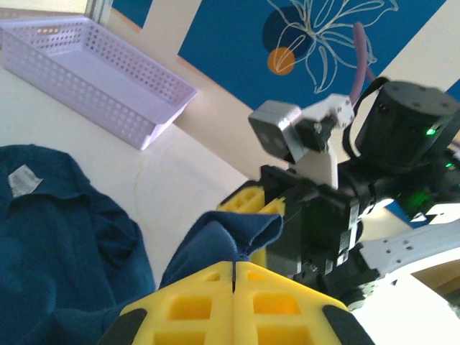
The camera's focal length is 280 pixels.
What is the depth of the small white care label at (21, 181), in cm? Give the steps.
True span ~ 3.9 cm
Edge pixels: (11, 190), (33, 173)
Span in the image = sqrt((33 - 11)**2 + (190 - 173)**2) = 28 px
Depth = focal length * true span / span in the image = 280 * 3.9 / 28 = 39.0 cm
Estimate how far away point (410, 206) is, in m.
0.27
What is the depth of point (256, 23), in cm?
62.5
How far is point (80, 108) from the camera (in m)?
0.55
